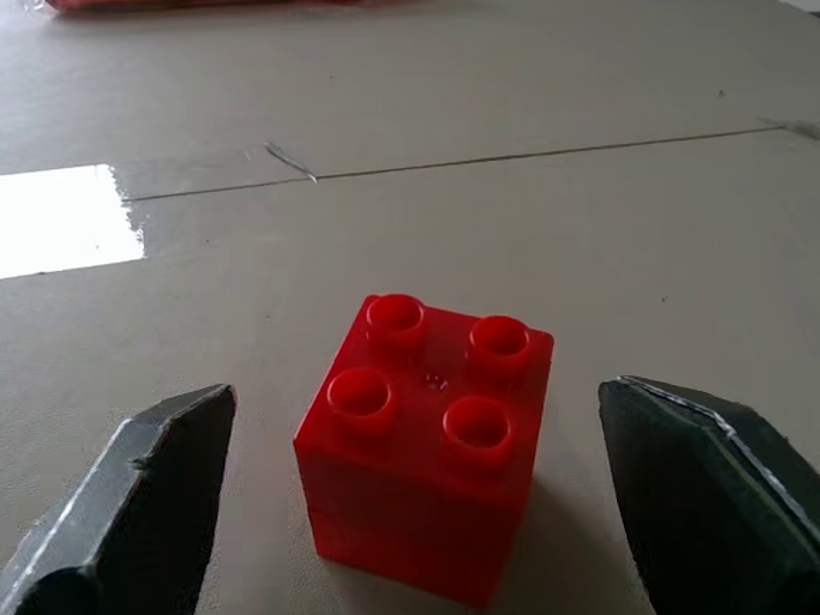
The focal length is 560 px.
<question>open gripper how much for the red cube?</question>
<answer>Roughly 1.4 inches.</answer>
